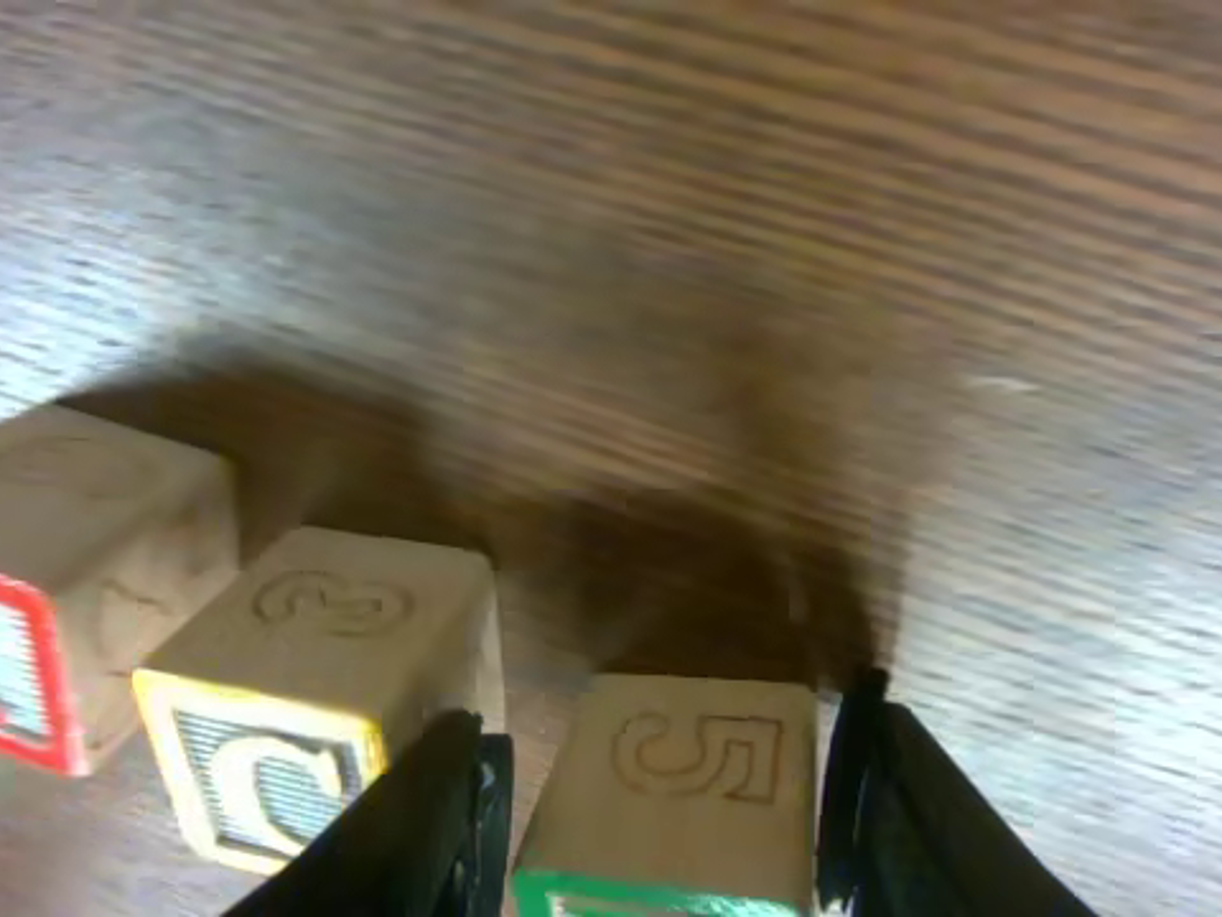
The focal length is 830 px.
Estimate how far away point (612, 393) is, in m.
0.094
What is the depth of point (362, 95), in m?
0.085
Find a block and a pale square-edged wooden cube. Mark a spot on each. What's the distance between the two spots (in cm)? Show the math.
Block: pixel (24, 559), depth ≈ 8.8 cm
Pale square-edged wooden cube: pixel (668, 831), depth ≈ 8.5 cm
Difference in the image plane ≈ 7.5 cm
Depth difference = 8.8 − 8.5 = 0.3 cm
Distance = √(difference in the image plane² + depth difference²) = √(7.5² + 0.3²) = 7.5 cm
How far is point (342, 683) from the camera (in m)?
0.085
